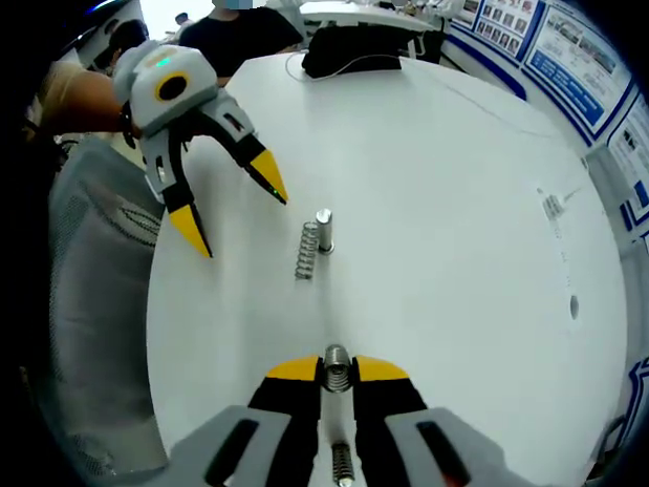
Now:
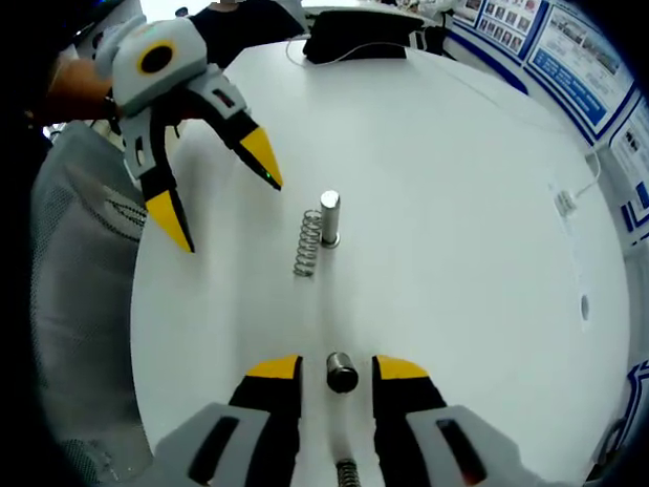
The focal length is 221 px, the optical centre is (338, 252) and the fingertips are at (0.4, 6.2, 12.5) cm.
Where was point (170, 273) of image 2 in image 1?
[187, 277]
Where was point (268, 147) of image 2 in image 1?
[275, 167]
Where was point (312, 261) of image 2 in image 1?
[310, 266]
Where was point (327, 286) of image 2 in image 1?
[324, 288]
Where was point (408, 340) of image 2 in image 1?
[394, 341]
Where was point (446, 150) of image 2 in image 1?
[435, 161]
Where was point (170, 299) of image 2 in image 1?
[187, 301]
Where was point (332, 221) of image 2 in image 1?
[327, 233]
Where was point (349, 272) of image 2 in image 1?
[344, 276]
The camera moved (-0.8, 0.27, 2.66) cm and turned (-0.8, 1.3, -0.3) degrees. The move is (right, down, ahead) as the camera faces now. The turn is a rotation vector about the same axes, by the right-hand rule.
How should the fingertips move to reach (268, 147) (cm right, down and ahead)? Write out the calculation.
Match in image 1: (275, 167)
Lens distortion: too large to triangulate
Estimated depth ≈ 14.3 cm
Right of the camera ≈ -5.1 cm
Down from the camera ≈ -7.7 cm
Offset = (right, down, depth) − fingertips = (-5.1, -7.7, 14.3) − (0.4, 6.2, 12.5) = (-5.5, -13.9, 1.8) cm
Would the fingertips close on that exact spot? no
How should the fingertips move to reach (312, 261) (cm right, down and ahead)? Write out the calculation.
Match in image 1: (310, 266)
Lens distortion: small
Without the rotation = (310, 266) rotated by (0.8, -1.3, 0.3) degrees = (305, 263)
Shift in x = 305 − 312 = -7 px, too small to triangulate
Estimated depth ≈ 17.1 cm
Right of the camera = (x − centre x) × depth / focal length = (312 − 338) × 17.1 / 221 = -2.0 cm
Down from the camera = (y − centre y) × depth / focal length = (261 − 252) × 17.1 / 221 = 0.7 cm
Offset = (right, down, depth) − fingertips = (-2.0, 0.7, 17.1) − (0.4, 6.2, 12.5) = (-2.4, -5.5, 4.6) cm
Would the fingertips close on that exact spot? no
